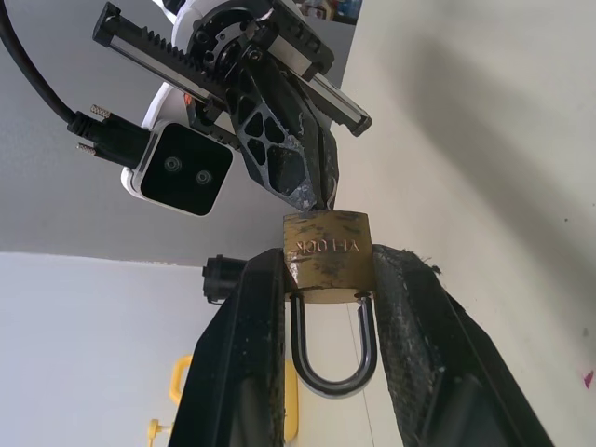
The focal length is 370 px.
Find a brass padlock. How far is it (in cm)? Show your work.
Location: (328, 246)
Edge pixels: (326, 210), (337, 395)
Span in the image = √((337 - 326)² + (395 - 210)²) = 185 px
Actual span ≈ 4.8 cm
Depth = focal length × actual span / span in the image = 370 × 4.8 / 185 = 9.6 cm
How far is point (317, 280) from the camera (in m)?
0.09
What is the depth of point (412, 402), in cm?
6.7
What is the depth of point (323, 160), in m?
0.11
